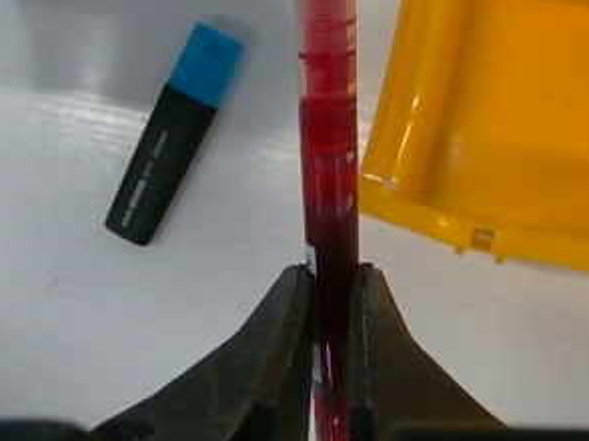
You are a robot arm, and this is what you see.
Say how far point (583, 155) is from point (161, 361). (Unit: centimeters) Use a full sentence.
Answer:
In the real scene, point (583, 155) and point (161, 361) are separated by 21.4 cm, point to point.
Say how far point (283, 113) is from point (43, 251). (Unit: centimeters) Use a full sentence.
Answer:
In the real scene, point (283, 113) and point (43, 251) are separated by 13.6 cm, point to point.
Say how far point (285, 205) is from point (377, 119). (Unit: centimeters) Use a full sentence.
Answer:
In the real scene, point (285, 205) and point (377, 119) are separated by 6.8 cm, point to point.
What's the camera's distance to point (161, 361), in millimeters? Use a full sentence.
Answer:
The z-distance from the camera to point (161, 361) is 378 mm.
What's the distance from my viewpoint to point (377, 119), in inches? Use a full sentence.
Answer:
From the lens, point (377, 119) is about 12.5 in away.
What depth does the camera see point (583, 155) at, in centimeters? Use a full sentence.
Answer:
Point (583, 155) is at a depth of 32.5 cm.
